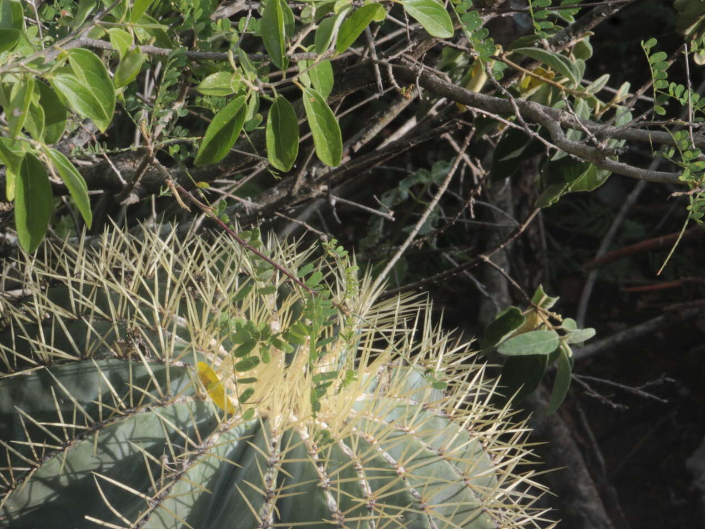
lens-to-green leaf at (31, 203) distance - 75 cm.
the cactus crown distance from lens - 85 cm.
the surface at (137, 394) depth estimate - 86 cm.
measured depth of the surface at (21, 468) - 85 cm.
